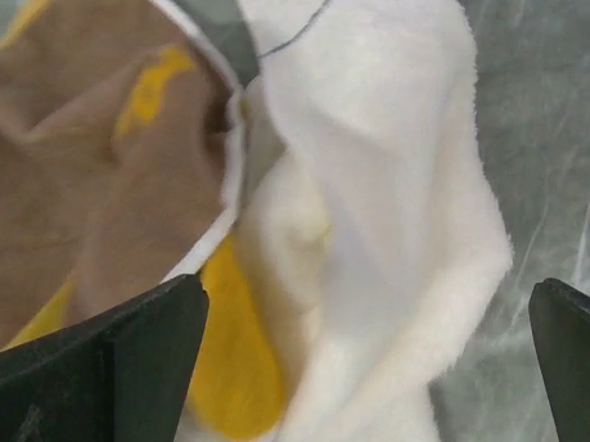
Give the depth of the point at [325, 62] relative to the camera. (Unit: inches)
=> Somewhere near 9.1 in.
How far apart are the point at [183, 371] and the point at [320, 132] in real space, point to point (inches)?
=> About 4.4 in.
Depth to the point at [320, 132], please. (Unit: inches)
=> Its depth is about 8.6 in.
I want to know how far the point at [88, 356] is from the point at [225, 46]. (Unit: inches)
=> Approximately 9.1 in.
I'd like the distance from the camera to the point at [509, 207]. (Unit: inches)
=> 9.6 in, roughly.
